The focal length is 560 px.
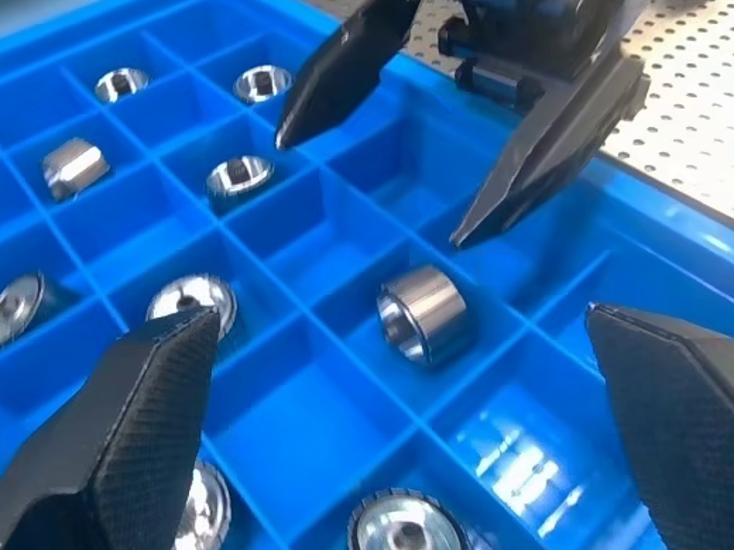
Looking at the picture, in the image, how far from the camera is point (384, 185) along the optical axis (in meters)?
0.28

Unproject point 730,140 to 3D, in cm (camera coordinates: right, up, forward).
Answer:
(20.9, 7.8, 32.5)

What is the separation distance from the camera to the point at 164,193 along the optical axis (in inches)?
10.28

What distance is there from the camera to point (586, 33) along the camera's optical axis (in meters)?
0.17

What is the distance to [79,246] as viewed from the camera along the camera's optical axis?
245mm

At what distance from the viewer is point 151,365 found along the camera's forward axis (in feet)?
0.24

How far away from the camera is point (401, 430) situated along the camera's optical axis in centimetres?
18.3

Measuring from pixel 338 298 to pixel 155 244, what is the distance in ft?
0.34

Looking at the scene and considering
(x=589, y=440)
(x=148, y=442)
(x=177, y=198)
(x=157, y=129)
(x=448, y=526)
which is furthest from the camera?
(x=157, y=129)

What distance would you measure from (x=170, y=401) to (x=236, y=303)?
0.457ft

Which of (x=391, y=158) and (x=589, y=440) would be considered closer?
(x=589, y=440)

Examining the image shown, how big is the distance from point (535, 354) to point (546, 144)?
7.4 cm

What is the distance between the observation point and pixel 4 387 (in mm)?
196

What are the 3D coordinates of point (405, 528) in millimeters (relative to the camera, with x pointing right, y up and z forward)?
(11, -74, 160)

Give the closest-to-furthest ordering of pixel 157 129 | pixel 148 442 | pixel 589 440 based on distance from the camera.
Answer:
pixel 148 442 < pixel 589 440 < pixel 157 129

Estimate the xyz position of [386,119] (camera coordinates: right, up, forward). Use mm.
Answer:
(9, 76, 273)

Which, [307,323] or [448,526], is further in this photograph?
[307,323]

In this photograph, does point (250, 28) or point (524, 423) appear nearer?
point (524, 423)

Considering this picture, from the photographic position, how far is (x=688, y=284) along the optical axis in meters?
0.19

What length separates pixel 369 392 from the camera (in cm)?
18.9

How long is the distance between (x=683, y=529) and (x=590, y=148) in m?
0.12

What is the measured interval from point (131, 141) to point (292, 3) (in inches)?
4.68
